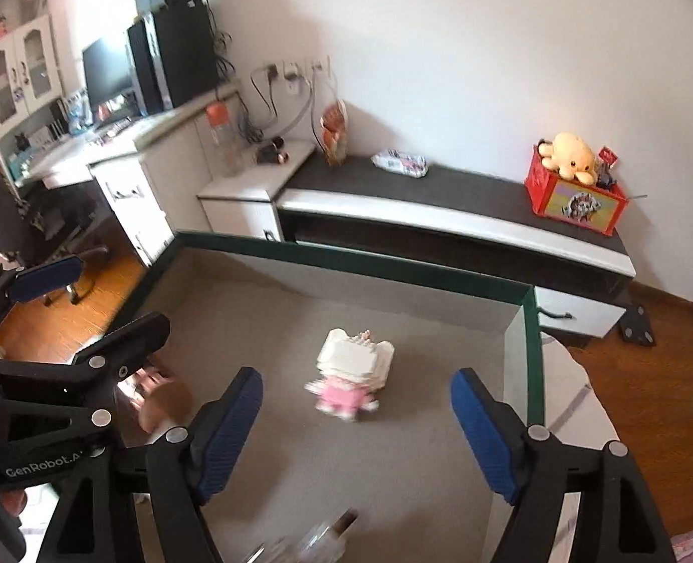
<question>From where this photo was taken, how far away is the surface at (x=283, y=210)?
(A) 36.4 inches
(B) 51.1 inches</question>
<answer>(A)</answer>
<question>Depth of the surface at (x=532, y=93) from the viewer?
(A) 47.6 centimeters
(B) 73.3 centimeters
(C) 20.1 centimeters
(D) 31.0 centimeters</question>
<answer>(B)</answer>
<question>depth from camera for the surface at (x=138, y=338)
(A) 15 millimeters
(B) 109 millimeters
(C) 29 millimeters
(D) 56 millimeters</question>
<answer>(B)</answer>
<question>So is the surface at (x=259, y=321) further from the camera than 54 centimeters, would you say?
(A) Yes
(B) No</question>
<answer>(B)</answer>
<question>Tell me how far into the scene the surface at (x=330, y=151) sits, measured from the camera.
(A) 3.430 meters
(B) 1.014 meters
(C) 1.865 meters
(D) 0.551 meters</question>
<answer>(B)</answer>
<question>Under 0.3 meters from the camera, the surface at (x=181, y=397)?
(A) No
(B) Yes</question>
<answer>(B)</answer>
